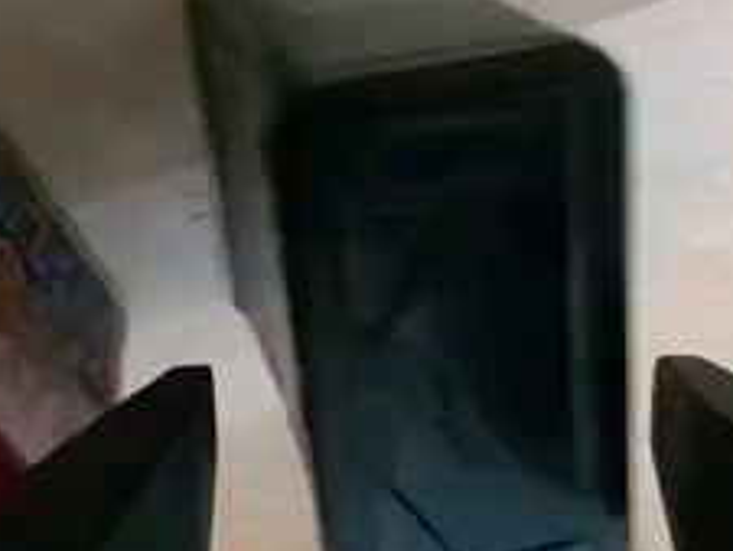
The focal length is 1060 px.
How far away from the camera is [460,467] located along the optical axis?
0.097 meters

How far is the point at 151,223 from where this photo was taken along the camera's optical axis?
166 millimetres

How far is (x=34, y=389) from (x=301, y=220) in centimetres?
4.1

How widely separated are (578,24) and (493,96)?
9.2 cm

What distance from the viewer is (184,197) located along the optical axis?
0.544 feet

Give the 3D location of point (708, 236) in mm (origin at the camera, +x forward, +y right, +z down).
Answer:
(191, 60, -7)

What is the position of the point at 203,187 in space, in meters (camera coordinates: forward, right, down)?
(0.166, -0.026, -0.014)

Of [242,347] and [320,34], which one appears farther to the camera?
[242,347]

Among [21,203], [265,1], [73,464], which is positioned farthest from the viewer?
[21,203]

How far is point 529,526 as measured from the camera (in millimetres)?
102

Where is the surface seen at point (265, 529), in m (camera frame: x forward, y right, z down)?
(0.195, -0.019, 0.046)

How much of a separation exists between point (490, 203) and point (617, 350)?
21 millimetres

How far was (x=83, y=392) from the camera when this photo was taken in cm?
12.7

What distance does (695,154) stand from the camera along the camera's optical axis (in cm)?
18.4

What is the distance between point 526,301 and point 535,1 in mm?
88

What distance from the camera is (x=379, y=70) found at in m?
0.085

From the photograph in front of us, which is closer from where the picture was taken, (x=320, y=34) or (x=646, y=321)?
(x=320, y=34)

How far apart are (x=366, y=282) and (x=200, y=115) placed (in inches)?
3.25

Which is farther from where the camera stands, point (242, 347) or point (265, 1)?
point (242, 347)

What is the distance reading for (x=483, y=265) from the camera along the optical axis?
8.9 centimetres

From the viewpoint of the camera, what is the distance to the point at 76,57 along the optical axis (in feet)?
0.502

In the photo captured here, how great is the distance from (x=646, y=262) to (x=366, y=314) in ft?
0.373

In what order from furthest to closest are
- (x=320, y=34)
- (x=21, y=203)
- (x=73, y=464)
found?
1. (x=21, y=203)
2. (x=320, y=34)
3. (x=73, y=464)
